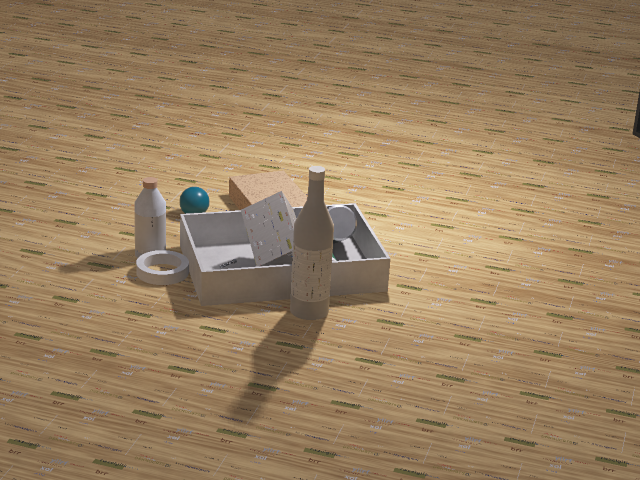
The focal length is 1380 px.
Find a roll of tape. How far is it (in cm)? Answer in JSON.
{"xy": [162, 275], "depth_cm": 274.3}
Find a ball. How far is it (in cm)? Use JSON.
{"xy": [194, 200], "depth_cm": 299.7}
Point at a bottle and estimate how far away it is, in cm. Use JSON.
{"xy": [149, 219], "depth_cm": 279.9}
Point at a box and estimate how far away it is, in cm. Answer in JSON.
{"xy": [270, 230], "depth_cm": 275.6}
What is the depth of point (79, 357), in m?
2.494
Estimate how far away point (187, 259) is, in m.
2.804
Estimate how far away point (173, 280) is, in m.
2.755
